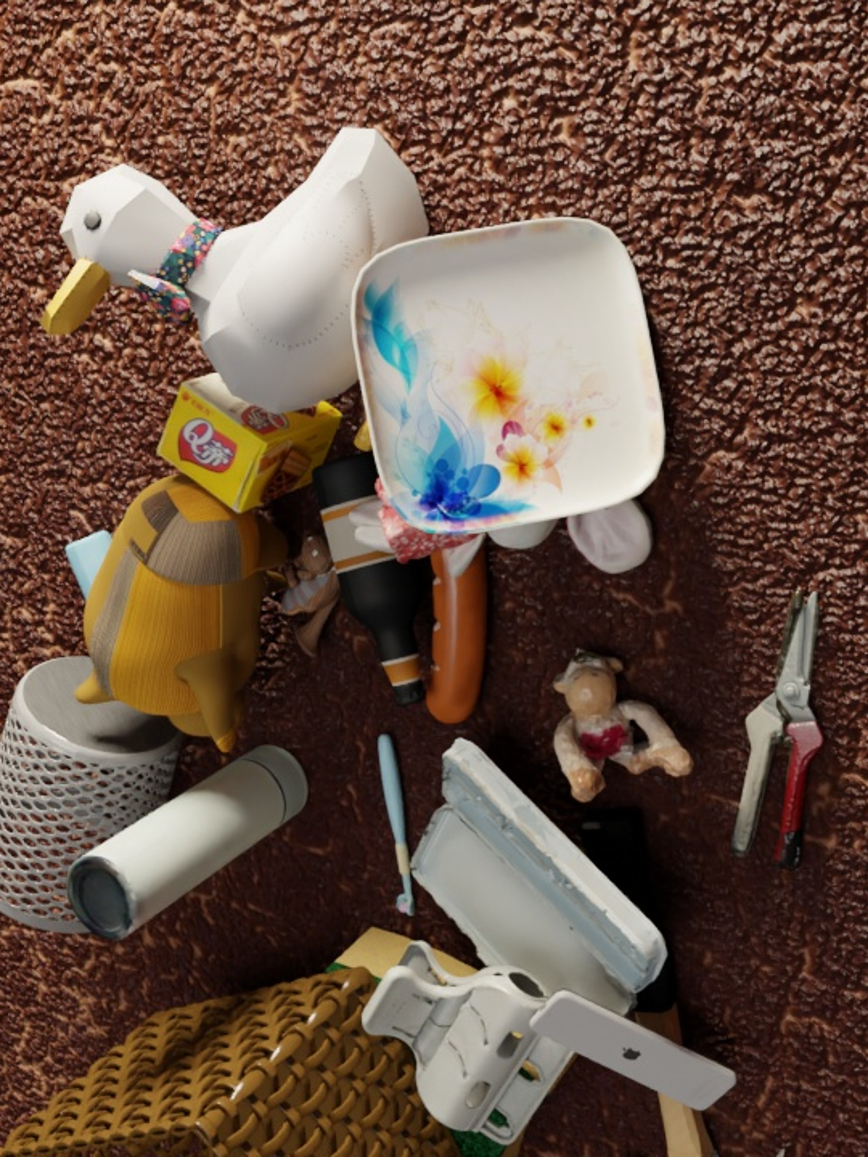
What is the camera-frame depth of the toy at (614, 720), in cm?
100.9
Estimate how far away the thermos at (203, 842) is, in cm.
113.7
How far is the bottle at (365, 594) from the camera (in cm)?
106.1
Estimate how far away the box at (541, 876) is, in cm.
106.8
